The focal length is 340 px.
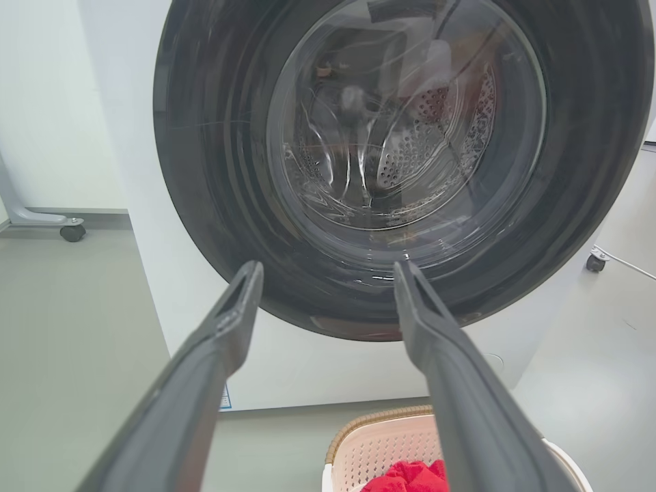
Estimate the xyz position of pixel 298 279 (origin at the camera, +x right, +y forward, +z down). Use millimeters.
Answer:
(-35, 396, 40)

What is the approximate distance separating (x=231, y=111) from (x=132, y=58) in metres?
0.093

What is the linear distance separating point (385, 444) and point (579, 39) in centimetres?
52.5

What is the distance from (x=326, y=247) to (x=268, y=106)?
172 mm

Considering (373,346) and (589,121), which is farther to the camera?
(373,346)

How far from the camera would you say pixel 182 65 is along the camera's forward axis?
0.867ft

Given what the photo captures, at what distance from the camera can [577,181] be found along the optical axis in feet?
1.206

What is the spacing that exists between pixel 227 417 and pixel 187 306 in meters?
0.263

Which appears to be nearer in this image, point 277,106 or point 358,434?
point 277,106

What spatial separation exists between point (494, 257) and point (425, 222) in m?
0.098

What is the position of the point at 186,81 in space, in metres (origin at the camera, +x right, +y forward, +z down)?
(-0.114, 0.271, -0.133)

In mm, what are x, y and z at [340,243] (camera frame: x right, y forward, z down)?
(16, 419, -3)

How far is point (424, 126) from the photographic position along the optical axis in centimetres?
38.3

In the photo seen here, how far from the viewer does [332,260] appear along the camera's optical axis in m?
0.410

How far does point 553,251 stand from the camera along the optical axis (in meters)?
0.412

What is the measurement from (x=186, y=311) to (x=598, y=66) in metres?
0.524

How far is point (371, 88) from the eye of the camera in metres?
0.351

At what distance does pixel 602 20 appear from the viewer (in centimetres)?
28.4

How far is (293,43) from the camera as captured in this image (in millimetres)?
284

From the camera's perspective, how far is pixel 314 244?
40.2 centimetres

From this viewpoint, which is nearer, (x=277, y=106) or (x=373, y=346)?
(x=277, y=106)
